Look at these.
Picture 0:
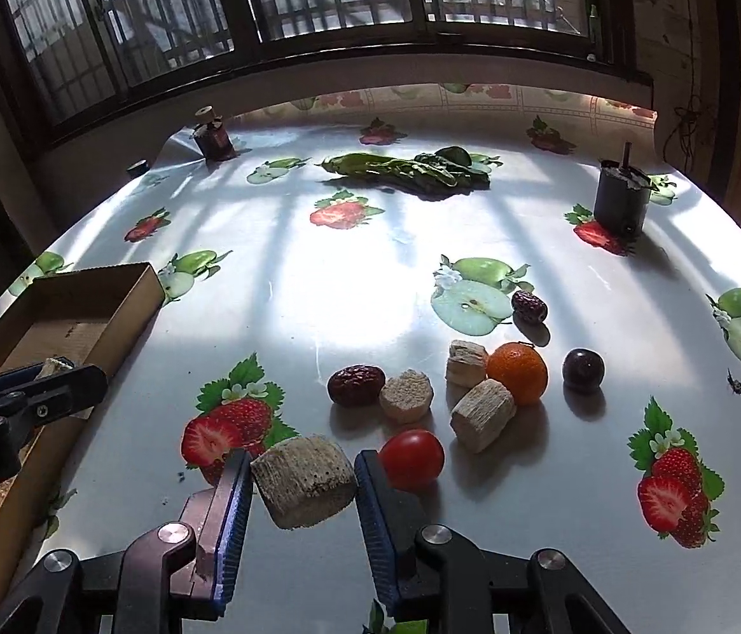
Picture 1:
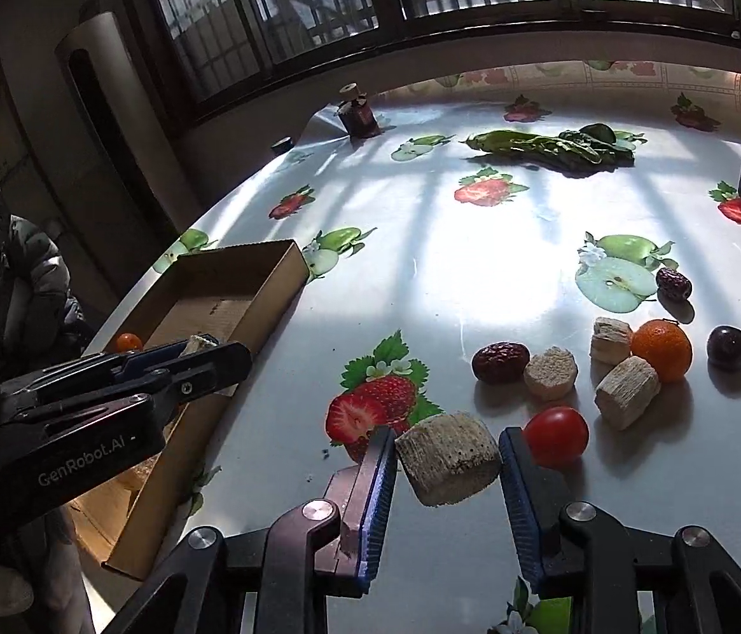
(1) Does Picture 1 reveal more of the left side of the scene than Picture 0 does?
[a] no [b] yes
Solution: [b]
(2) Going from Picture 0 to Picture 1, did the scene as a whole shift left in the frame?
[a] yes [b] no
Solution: [b]
